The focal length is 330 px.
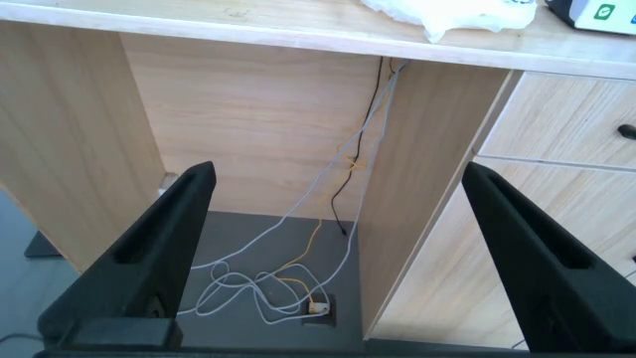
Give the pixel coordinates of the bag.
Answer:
[448,12]

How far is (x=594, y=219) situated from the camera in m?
0.59

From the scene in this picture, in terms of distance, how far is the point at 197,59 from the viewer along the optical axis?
927 millimetres

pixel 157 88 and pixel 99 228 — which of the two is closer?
pixel 99 228

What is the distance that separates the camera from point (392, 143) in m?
0.93

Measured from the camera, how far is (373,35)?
38.6 centimetres

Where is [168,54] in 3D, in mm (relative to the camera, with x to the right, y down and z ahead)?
(-401, -358, 919)

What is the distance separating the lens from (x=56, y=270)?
120.9 cm

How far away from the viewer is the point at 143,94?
1017 millimetres

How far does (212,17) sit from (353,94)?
63.4 cm

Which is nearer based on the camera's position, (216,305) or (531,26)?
(531,26)

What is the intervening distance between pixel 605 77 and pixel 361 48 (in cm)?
29.3

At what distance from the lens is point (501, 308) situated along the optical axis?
2.792ft

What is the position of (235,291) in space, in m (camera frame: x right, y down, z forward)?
(-0.282, 0.368, 1.177)

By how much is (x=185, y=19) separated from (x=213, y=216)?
1074mm

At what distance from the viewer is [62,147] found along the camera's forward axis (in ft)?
2.44

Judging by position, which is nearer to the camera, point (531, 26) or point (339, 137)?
point (531, 26)

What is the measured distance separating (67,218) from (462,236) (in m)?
0.86
